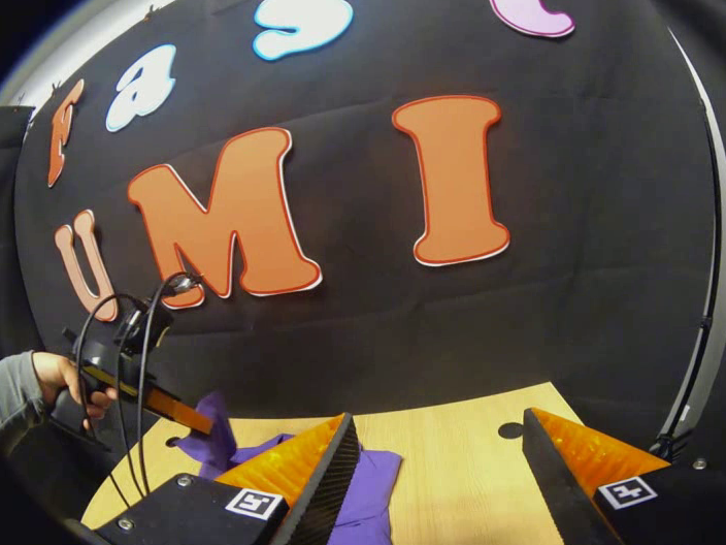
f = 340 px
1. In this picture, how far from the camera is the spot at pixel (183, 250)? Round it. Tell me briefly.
Approximately 53 centimetres.
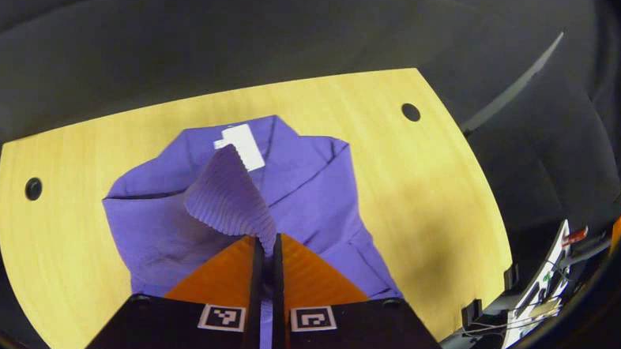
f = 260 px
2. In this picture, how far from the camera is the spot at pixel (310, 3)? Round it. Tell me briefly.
Approximately 25 centimetres.
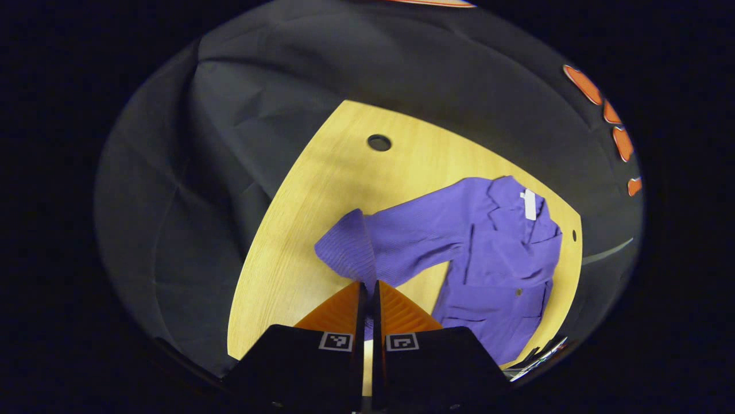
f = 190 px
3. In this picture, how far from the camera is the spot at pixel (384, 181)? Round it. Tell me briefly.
Approximately 34 centimetres.
